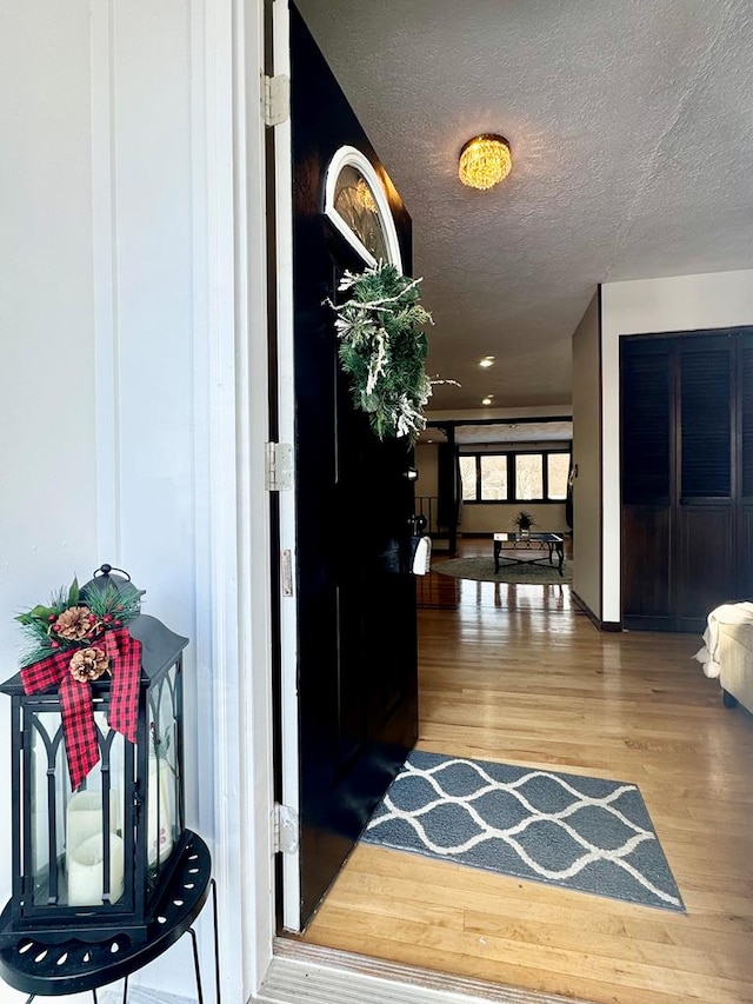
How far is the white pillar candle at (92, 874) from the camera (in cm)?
80.3
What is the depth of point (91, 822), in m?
0.843
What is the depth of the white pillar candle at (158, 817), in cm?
87.4
